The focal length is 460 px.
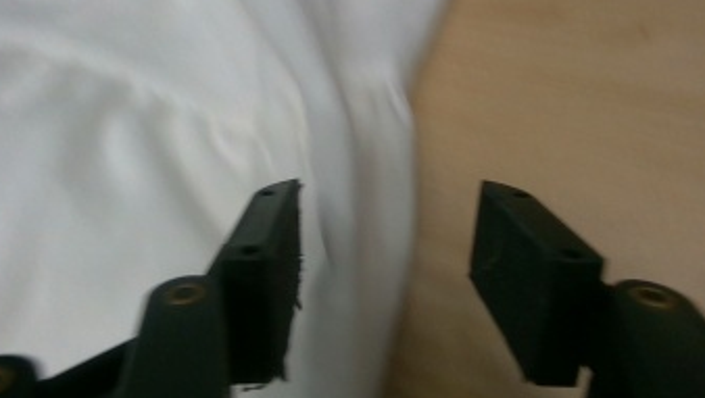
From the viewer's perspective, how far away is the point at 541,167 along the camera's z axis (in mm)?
152

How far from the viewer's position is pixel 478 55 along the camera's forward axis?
0.177 meters

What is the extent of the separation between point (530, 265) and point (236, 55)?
5.34 inches

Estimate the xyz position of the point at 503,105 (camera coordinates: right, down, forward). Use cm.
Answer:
(5.5, -3.4, 16.5)

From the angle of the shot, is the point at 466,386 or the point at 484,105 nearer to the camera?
the point at 466,386

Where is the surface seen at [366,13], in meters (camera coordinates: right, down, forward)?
(0.005, -0.074, 0.181)

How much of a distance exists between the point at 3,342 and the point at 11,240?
0.037m

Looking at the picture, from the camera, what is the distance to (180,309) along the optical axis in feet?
0.205

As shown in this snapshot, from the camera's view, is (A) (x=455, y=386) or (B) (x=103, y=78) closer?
(A) (x=455, y=386)

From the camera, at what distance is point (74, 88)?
0.590 ft

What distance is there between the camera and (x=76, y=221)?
146 mm

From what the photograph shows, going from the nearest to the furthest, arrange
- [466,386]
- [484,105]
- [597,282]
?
[597,282] < [466,386] < [484,105]

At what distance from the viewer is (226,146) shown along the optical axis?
0.159m

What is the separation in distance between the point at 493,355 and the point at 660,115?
103 millimetres

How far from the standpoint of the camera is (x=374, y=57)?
170mm

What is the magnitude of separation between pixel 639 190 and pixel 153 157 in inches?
6.45

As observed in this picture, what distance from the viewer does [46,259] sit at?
14.0 cm

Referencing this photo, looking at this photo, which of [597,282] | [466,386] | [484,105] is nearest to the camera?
[597,282]

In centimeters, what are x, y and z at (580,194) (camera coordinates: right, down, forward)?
(7.3, -0.1, 14.6)

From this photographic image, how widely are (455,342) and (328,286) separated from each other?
44 mm

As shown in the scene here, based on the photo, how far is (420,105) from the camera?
0.168 m

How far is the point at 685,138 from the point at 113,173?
0.641ft

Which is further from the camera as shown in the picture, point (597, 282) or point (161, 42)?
point (161, 42)
